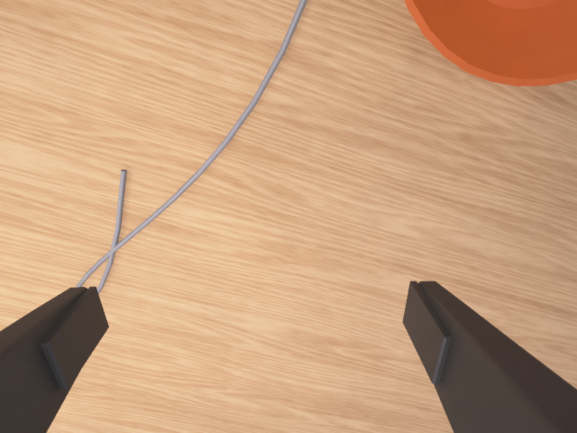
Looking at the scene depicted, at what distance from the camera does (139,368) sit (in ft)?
0.819

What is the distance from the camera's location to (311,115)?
0.172m

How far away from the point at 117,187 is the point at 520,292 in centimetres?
27.3

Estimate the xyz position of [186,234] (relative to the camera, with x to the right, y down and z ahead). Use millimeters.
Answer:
(-65, 12, 201)

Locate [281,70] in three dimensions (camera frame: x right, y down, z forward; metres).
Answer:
(-0.004, -0.074, 0.162)

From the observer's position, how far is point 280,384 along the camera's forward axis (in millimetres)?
259

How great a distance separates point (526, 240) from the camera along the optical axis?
207mm

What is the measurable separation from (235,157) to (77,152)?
89 millimetres

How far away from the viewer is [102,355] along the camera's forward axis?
0.243m

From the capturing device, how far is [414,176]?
0.187m

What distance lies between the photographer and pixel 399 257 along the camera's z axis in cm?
21.0

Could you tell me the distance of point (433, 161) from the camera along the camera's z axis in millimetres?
184

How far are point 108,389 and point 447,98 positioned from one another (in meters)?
0.321

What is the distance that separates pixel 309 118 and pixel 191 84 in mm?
64

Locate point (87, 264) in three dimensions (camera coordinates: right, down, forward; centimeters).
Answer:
(-13.4, 3.2, 20.9)

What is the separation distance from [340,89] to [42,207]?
0.189 m

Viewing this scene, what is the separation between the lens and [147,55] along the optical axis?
6.22 inches
